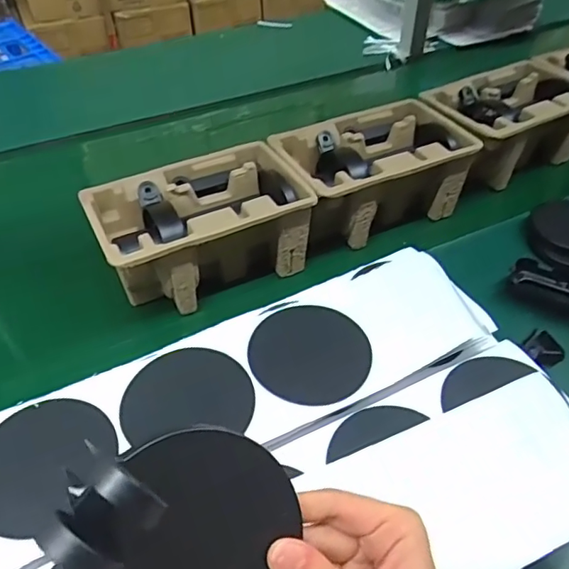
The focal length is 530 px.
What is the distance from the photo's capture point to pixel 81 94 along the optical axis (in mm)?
1223

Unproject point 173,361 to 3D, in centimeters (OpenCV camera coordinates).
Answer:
(-8.6, 5.9, 40.7)

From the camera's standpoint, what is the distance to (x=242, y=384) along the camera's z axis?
0.39 m

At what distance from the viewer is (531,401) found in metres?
0.42

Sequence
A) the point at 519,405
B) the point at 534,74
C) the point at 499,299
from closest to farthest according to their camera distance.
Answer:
1. the point at 519,405
2. the point at 499,299
3. the point at 534,74

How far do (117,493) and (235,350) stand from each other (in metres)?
0.29

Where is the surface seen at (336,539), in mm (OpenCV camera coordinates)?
(26, 126, 260)

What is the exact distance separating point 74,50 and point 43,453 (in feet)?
5.64

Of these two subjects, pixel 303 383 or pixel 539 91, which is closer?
pixel 303 383

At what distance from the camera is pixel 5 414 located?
37.7 cm

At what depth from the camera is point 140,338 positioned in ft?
1.79

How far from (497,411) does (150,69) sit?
1.11 metres

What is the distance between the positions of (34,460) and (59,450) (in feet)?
0.05

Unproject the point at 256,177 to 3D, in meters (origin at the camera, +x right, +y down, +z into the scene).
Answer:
(-0.033, -0.126, 0.622)

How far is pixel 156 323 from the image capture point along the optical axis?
0.57 metres

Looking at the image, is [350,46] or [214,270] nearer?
[214,270]

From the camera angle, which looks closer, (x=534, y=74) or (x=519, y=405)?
(x=519, y=405)

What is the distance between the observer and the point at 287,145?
65.2 centimetres

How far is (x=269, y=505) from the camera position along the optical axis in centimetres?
25.2

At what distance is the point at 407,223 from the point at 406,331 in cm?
30.0

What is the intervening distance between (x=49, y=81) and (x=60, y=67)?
0.137 ft

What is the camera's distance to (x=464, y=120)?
69.1 centimetres

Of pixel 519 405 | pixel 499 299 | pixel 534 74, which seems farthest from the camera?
pixel 534 74
